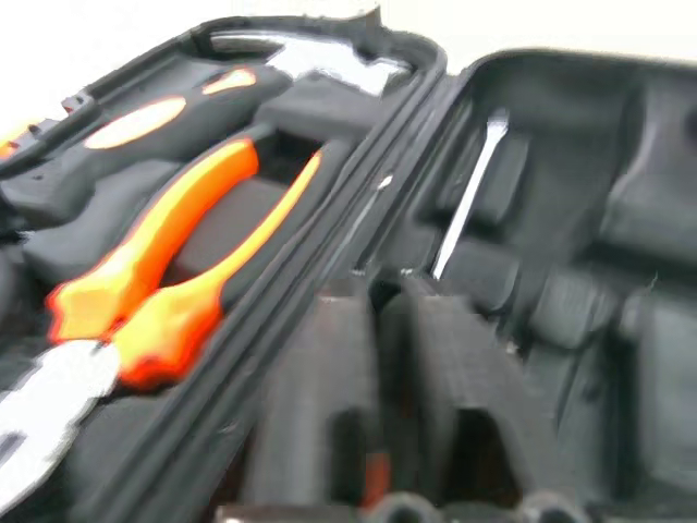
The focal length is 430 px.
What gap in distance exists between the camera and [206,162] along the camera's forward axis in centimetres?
14.7

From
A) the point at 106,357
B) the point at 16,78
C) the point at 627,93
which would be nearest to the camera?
the point at 106,357

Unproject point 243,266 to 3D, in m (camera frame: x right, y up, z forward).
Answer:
(-0.028, -0.001, 0.114)

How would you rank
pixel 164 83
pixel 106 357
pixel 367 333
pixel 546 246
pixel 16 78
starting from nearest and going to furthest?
pixel 367 333, pixel 106 357, pixel 546 246, pixel 164 83, pixel 16 78

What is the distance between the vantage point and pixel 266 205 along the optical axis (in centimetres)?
13.8

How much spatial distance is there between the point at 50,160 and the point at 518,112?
0.177m

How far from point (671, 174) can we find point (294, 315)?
0.118 m

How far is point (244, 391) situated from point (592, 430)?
0.075 meters

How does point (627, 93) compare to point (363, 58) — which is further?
point (363, 58)

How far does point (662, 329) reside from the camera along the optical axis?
0.316 ft

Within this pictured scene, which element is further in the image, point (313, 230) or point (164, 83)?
point (164, 83)

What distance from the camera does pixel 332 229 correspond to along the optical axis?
0.117 m

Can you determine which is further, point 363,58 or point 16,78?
point 16,78

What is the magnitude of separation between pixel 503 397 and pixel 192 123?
14.8cm

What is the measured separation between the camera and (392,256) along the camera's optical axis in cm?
11.7

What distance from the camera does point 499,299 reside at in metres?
0.105

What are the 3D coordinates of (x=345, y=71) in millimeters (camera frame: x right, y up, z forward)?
(-1, 86, 190)

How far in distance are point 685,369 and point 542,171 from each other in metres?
0.080

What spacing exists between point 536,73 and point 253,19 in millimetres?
145

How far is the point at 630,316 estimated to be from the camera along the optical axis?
0.100 metres

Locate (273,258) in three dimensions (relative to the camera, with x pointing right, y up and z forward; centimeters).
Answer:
(-1.9, 0.1, 11.0)

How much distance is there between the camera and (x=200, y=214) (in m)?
0.138

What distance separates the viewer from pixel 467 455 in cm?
6.2
